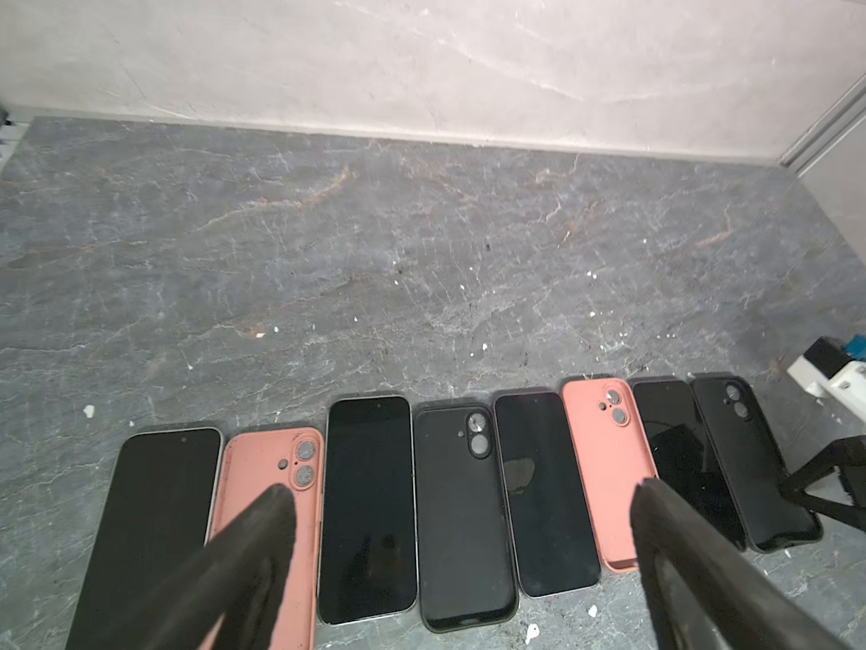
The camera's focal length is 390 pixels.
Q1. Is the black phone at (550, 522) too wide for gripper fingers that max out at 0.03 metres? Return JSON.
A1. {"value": true}

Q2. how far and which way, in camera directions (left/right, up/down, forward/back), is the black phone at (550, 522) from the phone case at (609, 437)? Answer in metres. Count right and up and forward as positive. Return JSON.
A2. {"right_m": -0.067, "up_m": -0.051, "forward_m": -0.047}

